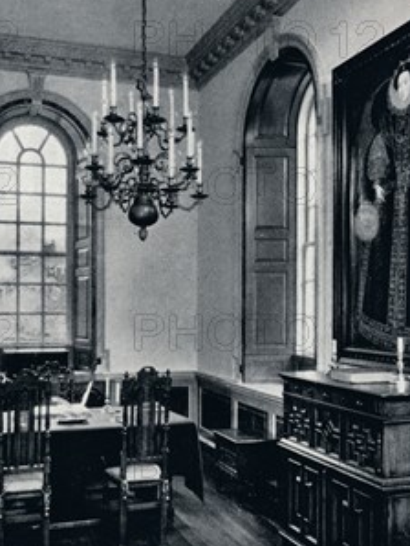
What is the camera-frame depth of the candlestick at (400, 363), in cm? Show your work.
Edges: (401, 335), (401, 392)
Actual size across the view ≈ 32.9 cm
Size in pixels = 392 − 335 = 57 px
Focal length ≈ 720 px
Distance = focal length × actual size ÷ size in pixels = 720 × 32.9 ÷ 57 = 415.6 cm
